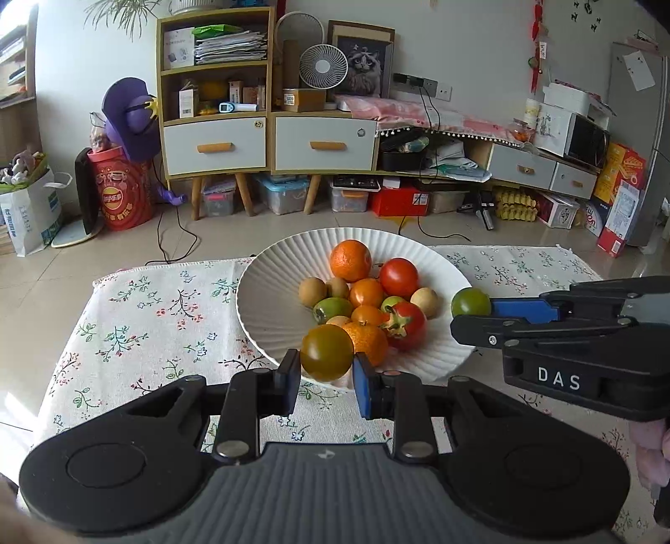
- How far are the point at (402, 74) and the point at (557, 286) from each other, in centimeters?
- 118.5 cm
- Could you tell me how far apart the point at (238, 232) and the point at (521, 324) really are, in centimeters?
- 103.9 cm
- Depth reading at the point at (238, 232), in centimeters?
- 106.5 cm
- How long would a straight line from the point at (581, 266) to the point at (405, 186) be, in centimeters?
- 86.4 cm
- How far from the camera would you say the point at (402, 74) is, in centimeters?
- 110.1 cm
- Which sits in front relative to the camera, the point at (405, 186) or the point at (581, 266)?
- the point at (581, 266)
- depth of the point at (195, 413)
(Unit: centimeters)
- 7.9 cm
